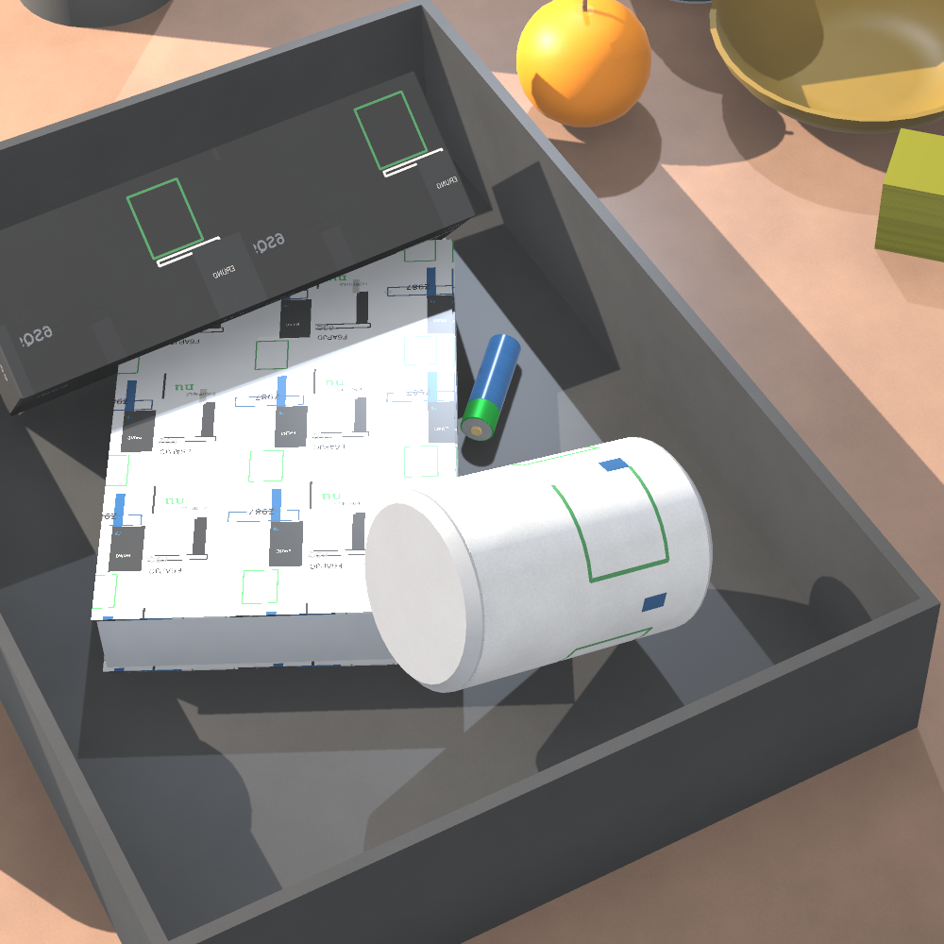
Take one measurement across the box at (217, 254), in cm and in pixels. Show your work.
Physical size ≈ 6.7 cm
Edge pixels: (180, 162), (242, 315)
Size in pixels = √((242 - 180)² + (315 - 162)²) = 165 px
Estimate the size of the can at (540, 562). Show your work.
Physical size ≈ 12.7 cm
Edge pixels: (370, 605), (708, 520)
Size in pixels = √((708 - 370)² + (605 - 520)²) = 349 px
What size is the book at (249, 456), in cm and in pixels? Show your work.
Physical size ≈ 13.9 cm
Edge pixels: (108, 459), (457, 452)
Size in pixels = √((457 - 108)² + (459 - 452)²) = 349 px
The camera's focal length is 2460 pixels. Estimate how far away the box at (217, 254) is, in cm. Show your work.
Depth = focal length · physical size / size in pixels = 2460 · 6.7 / 165 = 99.9 cm
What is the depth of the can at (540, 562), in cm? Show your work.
Depth = focal length · physical size / size in pixels = 2460 · 12.7 / 349 = 89.5 cm
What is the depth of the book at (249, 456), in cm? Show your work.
Depth = focal length · physical size / size in pixels = 2460 · 13.9 / 349 = 98.0 cm
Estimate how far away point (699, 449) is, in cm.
100.3
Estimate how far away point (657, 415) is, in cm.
103.1
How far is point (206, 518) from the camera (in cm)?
95.5
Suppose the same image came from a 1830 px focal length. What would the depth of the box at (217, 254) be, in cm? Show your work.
Depth = focal length · physical size / size in pixels = 1830 · 6.7 / 165 = 74.3 cm
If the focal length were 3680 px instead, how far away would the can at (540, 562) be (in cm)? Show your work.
Depth = focal length · physical size / size in pixels = 3680 · 12.7 / 349 = 133.9 cm
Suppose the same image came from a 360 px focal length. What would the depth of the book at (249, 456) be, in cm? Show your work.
Depth = focal length · physical size / size in pixels = 360 · 13.9 / 349 = 14.3 cm
